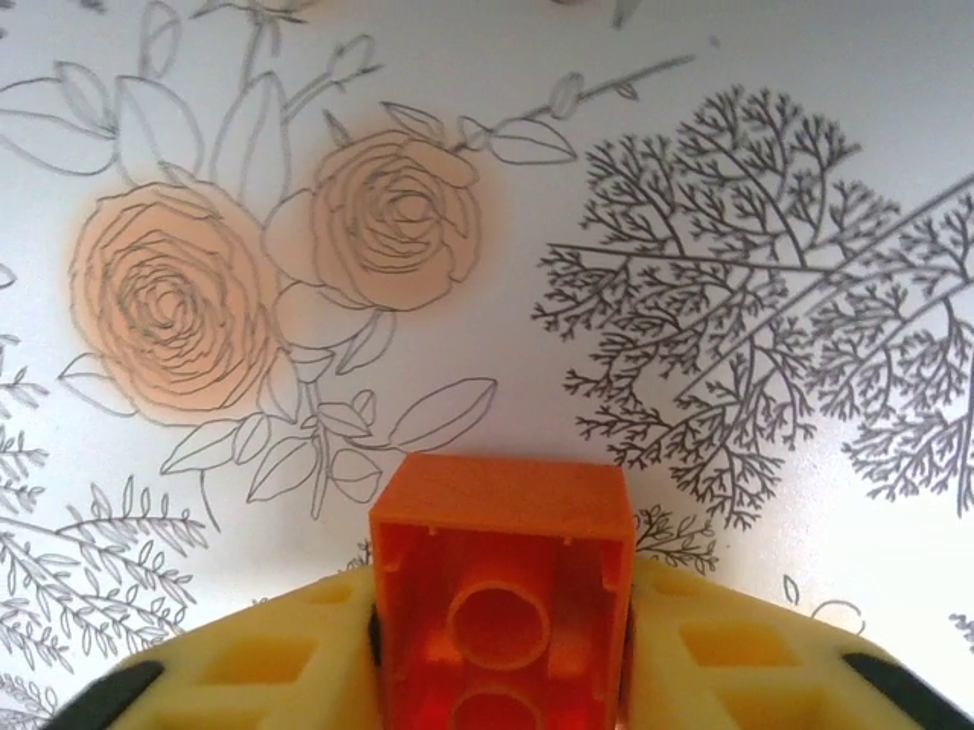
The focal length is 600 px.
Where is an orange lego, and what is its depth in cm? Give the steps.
Location: (502, 555)
Opposite edges: (376, 591), (629, 591)
Apparent span = 629 - 376 = 253 px
True span ~ 3.3 cm
Depth = focal length * true span / apparent span = 600 * 3.3 / 253 = 7.8 cm
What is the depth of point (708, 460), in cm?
8.7
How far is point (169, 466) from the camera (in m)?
0.106
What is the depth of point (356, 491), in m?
0.100
